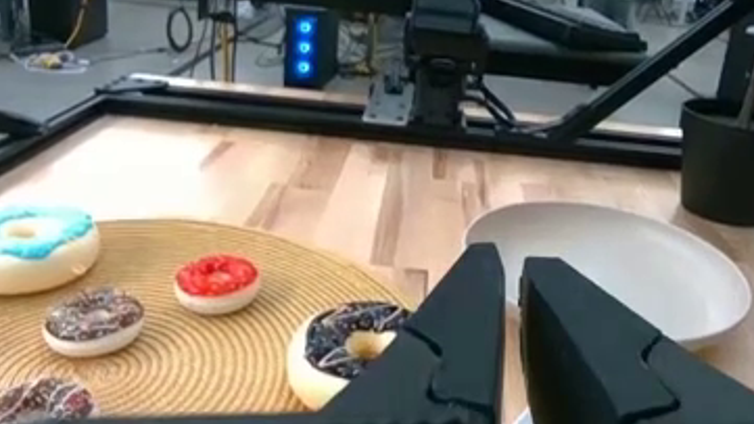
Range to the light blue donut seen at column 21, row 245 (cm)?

approx. 42.5 cm

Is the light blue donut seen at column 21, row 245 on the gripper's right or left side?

left

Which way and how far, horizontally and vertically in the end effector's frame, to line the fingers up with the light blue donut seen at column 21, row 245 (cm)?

left: 28.7 cm, down: 14.1 cm

